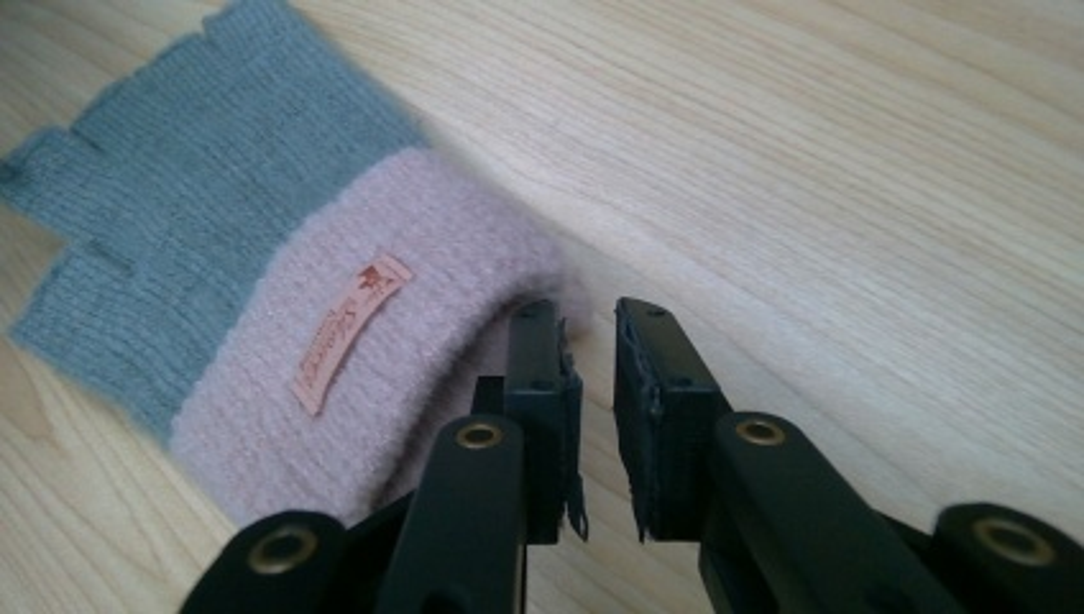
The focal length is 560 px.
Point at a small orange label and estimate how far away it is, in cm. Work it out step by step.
Position in the image: (384, 275)
Edge pixels: (299, 399), (393, 259)
Size in pixels = √((393 − 299)² + (399 − 259)²) = 169 px
True size ≈ 3.1 cm
Distance = focal length × true size ÷ size in pixels = 560 × 3.1 ÷ 169 = 10.3 cm
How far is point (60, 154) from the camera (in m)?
0.149
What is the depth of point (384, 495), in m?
0.095
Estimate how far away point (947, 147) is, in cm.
14.0
